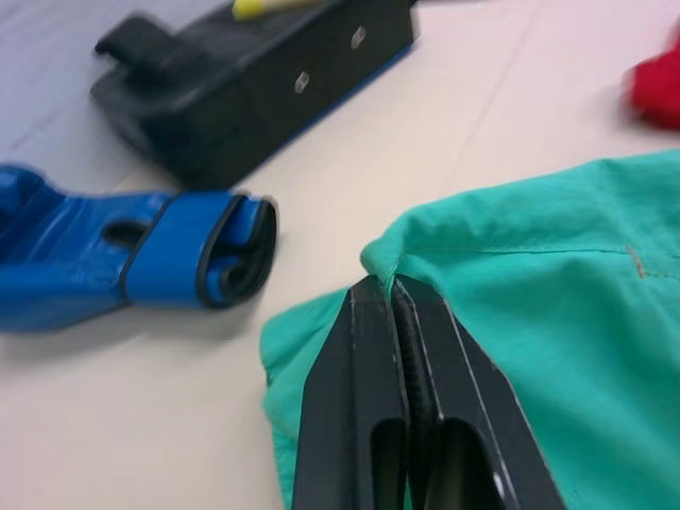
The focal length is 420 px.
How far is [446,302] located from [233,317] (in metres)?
0.258

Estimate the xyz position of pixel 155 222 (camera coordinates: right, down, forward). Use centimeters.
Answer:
(-14.8, -2.5, 33.4)

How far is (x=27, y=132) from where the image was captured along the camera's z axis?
40.5cm

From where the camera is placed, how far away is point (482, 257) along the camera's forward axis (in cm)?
11.1

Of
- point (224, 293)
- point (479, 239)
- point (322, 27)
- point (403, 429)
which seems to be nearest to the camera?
point (403, 429)

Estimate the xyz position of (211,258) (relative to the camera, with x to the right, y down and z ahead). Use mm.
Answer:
(-95, 4, 311)

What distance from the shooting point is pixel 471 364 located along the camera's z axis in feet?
0.210

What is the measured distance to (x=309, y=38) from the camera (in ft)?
1.317

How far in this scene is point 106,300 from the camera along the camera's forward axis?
314 mm

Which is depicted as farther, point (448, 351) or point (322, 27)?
point (322, 27)

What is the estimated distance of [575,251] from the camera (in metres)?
0.112

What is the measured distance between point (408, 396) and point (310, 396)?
0.015m

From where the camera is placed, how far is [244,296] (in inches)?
12.18

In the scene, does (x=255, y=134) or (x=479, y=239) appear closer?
(x=479, y=239)

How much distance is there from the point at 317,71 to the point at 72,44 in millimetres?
244

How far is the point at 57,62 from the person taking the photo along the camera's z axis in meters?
0.408

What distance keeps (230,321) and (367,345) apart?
261 millimetres

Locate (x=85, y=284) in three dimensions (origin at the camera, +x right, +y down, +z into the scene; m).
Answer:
(-0.188, 0.022, 0.307)

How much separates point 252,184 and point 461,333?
1.299 ft

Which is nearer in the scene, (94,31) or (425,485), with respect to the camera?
(425,485)

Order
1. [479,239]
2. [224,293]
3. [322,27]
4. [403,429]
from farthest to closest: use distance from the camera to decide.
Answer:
[322,27] > [224,293] > [479,239] > [403,429]

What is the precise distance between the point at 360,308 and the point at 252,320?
243mm

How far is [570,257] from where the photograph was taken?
0.110m
